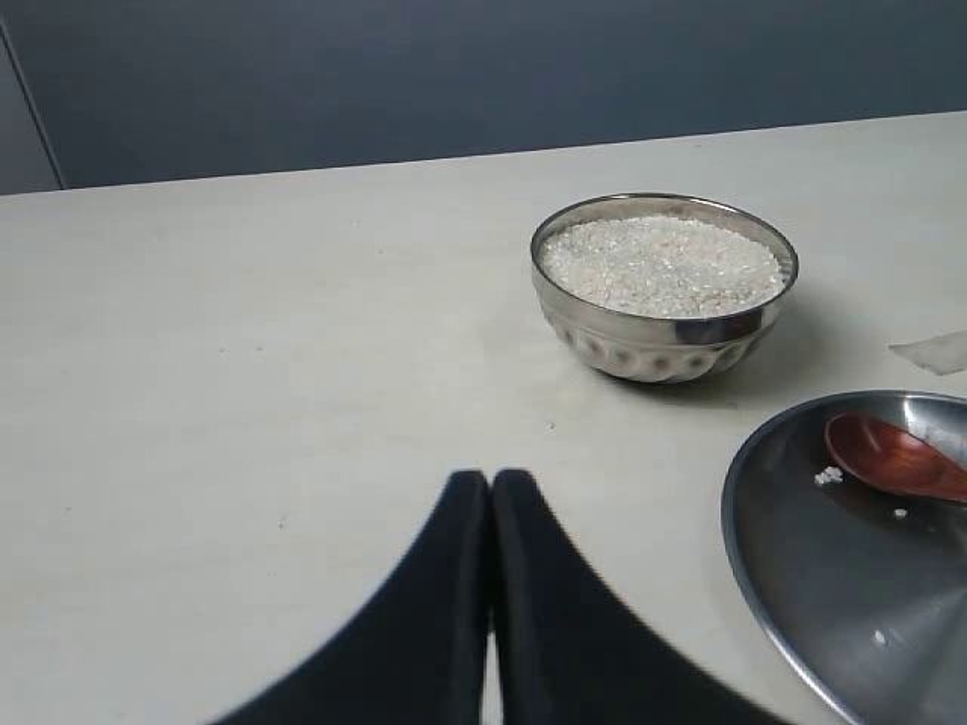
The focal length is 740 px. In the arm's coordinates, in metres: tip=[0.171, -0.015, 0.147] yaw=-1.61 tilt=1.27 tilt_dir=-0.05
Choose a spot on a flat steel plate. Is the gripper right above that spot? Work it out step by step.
Flat steel plate: pixel (824, 567)
Going straight down, the gripper lands: below the image
Gap right in the image ≈ 0.142 m
Gap up in the image ≈ 0.109 m
Image right, in the arm's axes = (cos(yaw), sin(yaw)) = (cos(-1.61), sin(-1.61)) = (-0.039, -0.999)
Image up, in the arm's axes = (-sin(yaw), cos(yaw)) = (0.999, -0.039)
Move = gap right × image right + gap up × image up = 0.142 × (-0.039, -0.999) + 0.109 × (0.999, -0.039) = (0.103, -0.146) m
Target = tip + move = (0.171, -0.015) + (0.103, -0.146) = (0.274, -0.161) m
Length of the move = √(0.103² + (-0.146)²) = 0.179 m
Lined up (within 0.02 m)? 0.179 ≥ 0.02, so no
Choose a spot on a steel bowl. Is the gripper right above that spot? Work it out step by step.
Steel bowl: pixel (664, 287)
Going straight down, the gripper lands: below the image
Gap right in the image ≈ 0.093 m
Gap up in the image ≈ 0.234 m
Image right, in the arm's axes = (cos(yaw), sin(yaw)) = (cos(-1.61), sin(-1.61)) = (-0.039, -0.999)
Image up, in the arm's axes = (-sin(yaw), cos(yaw)) = (0.999, -0.039)
Move = gap right × image right + gap up × image up = 0.093 × (-0.039, -0.999) + 0.234 × (0.999, -0.039) = (0.230, -0.102) m
Target = tip + move = (0.171, -0.015) + (0.230, -0.102) = (0.401, -0.117) m
Length of the move = √(0.230² + (-0.102)²) = 0.252 m
Lined up (within 0.02 m)? 0.252 ≥ 0.02, so no
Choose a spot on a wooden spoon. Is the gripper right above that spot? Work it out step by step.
Wooden spoon: pixel (895, 456)
Going straight down, the gripper lands: below the image
Gap right in the image ≈ 0.191 m
Gap up in the image ≈ 0.161 m
Image right, in the arm's axes = (cos(yaw), sin(yaw)) = (cos(-1.61), sin(-1.61)) = (-0.039, -0.999)
Image up, in the arm's axes = (-sin(yaw), cos(yaw)) = (0.999, -0.039)
Move = gap right × image right + gap up × image up = 0.191 × (-0.039, -0.999) + 0.161 × (0.999, -0.039) = (0.153, -0.197) m
Target = tip + move = (0.171, -0.015) + (0.153, -0.197) = (0.324, -0.212) m
Length of the move = √(0.153² + (-0.197)²) = 0.249 m
Lined up (within 0.02 m)? 0.249 ≥ 0.02, so no
